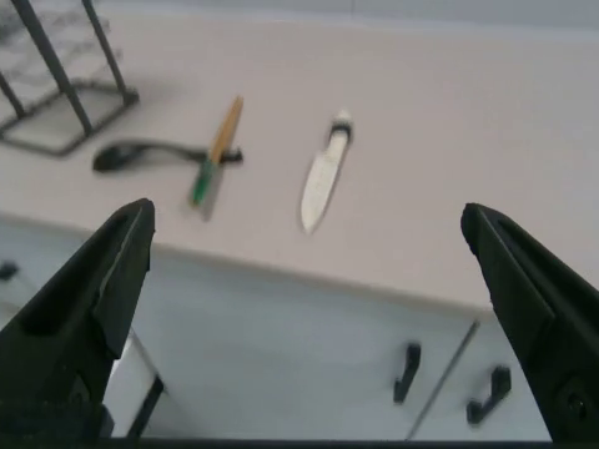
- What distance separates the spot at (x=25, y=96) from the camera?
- 56.7 cm.
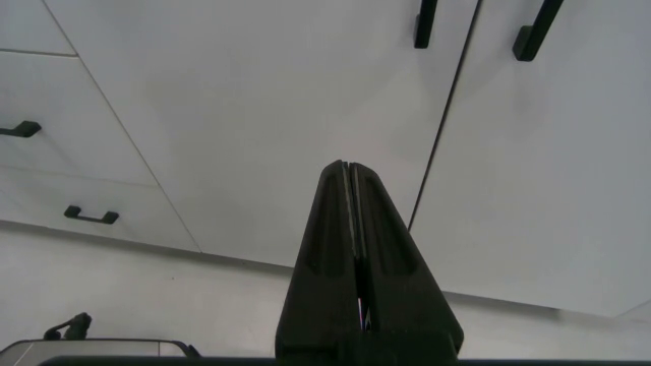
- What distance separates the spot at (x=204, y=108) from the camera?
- 38.2 cm.
